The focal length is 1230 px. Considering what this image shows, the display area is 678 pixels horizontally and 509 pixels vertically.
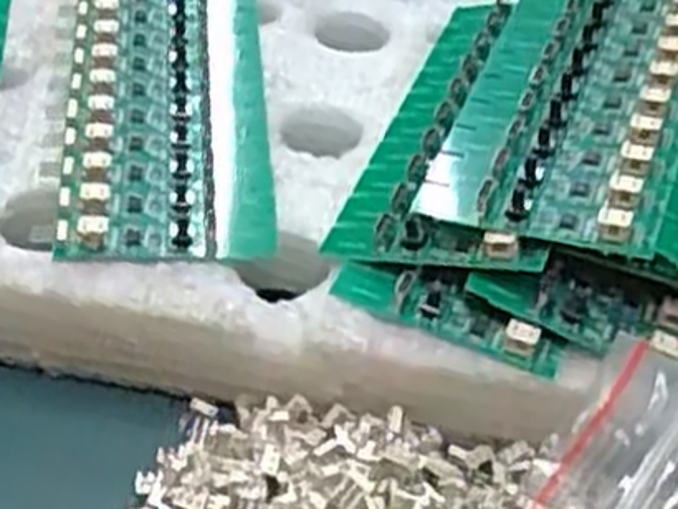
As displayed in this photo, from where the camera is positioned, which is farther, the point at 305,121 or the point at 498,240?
the point at 305,121

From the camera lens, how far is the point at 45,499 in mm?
318

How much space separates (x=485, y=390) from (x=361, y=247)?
0.053m

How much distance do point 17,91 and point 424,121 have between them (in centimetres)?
13.0

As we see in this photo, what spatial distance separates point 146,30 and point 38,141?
0.066 metres

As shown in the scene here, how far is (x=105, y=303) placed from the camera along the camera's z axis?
0.325 meters

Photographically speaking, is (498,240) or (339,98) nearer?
(498,240)

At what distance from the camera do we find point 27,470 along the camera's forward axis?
0.324 meters

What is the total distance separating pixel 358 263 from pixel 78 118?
0.102 meters

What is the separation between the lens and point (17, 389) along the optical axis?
346mm

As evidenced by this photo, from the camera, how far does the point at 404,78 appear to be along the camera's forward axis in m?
0.408

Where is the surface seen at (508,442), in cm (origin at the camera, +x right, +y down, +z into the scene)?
(4.4, 4.9, 33.0)

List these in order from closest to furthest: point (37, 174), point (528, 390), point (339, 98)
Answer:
point (528, 390), point (37, 174), point (339, 98)

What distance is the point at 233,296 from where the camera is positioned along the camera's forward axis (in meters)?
0.329

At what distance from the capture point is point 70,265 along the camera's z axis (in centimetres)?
33.2

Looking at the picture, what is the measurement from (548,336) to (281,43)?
15.6 centimetres

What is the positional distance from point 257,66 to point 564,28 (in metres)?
0.099

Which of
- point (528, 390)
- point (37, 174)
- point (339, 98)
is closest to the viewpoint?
point (528, 390)

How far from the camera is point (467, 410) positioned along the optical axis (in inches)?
12.81

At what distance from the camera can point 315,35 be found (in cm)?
43.2

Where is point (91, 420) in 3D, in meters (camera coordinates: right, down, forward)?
(-0.068, 0.046, 0.338)

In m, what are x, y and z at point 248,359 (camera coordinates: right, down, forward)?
(-0.024, 0.028, 0.327)
